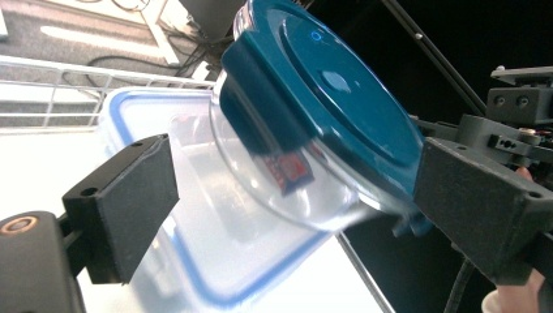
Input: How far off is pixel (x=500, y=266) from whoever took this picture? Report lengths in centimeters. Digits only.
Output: 6.8
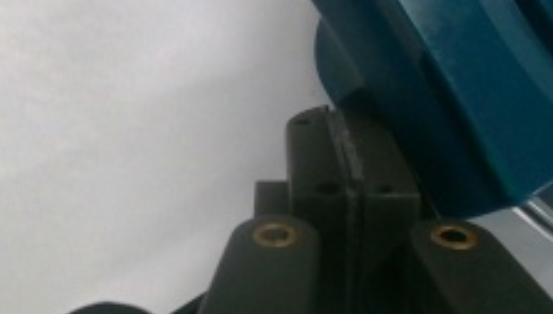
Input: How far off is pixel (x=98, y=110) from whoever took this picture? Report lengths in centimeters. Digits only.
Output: 13.1
